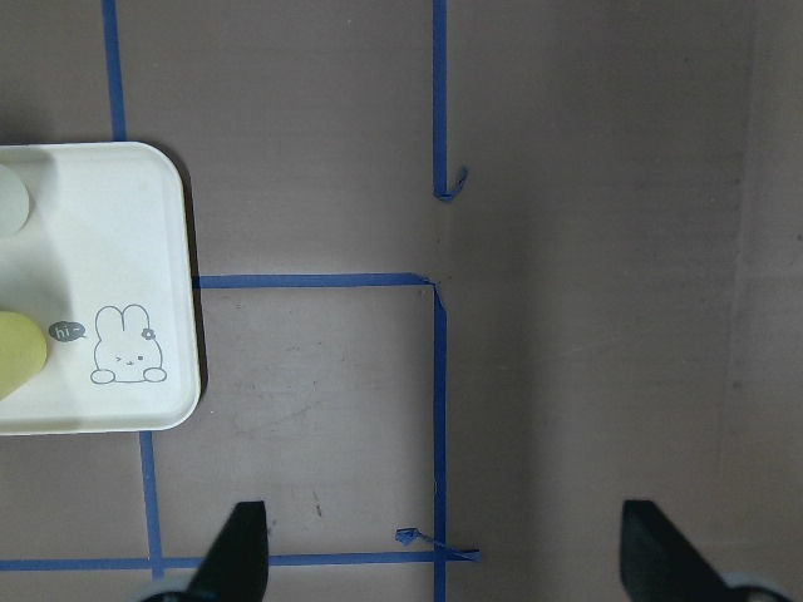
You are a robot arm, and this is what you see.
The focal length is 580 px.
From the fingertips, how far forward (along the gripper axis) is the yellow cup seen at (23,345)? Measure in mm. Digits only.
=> 261
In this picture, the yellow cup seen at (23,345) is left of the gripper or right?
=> left
